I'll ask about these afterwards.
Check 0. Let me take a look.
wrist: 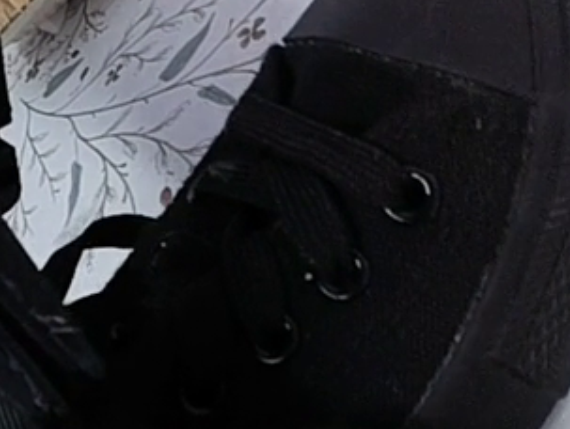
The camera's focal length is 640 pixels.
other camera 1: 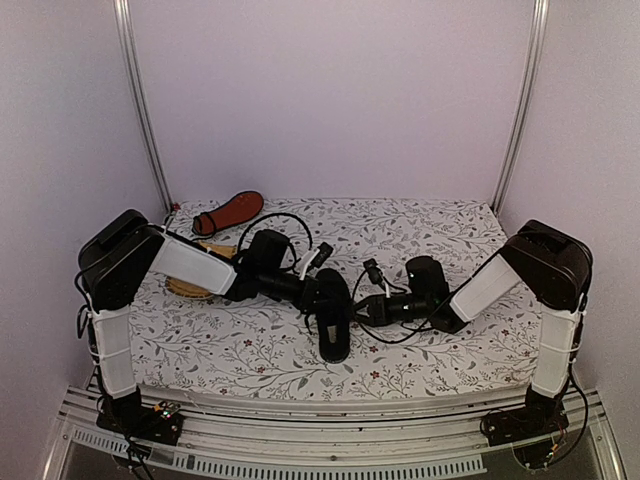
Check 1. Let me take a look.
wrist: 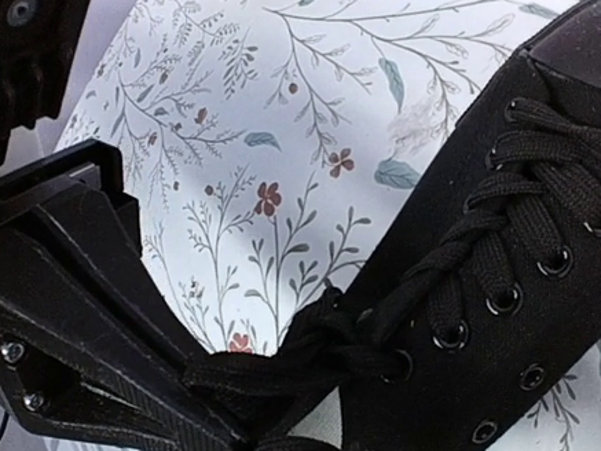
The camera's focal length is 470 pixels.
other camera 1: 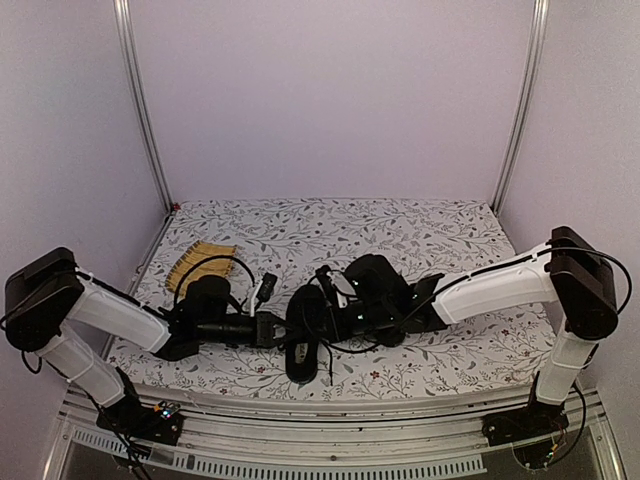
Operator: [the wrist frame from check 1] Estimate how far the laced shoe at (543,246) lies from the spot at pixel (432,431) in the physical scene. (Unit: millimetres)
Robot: Roughly 55 mm.
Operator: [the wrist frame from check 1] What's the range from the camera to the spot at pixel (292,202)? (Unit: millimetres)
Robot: The spot at pixel (292,202) sits about 232 mm away.
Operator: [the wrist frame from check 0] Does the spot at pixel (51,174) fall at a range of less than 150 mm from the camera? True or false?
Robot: false
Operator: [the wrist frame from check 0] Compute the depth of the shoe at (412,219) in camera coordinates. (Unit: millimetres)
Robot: Maybe 97 mm.
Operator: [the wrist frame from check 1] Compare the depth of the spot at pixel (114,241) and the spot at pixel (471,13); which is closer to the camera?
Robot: the spot at pixel (114,241)
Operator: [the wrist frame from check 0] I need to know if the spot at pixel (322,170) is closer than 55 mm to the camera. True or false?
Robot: false
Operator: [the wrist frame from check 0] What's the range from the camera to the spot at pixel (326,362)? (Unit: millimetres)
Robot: I'd estimate 99 mm.
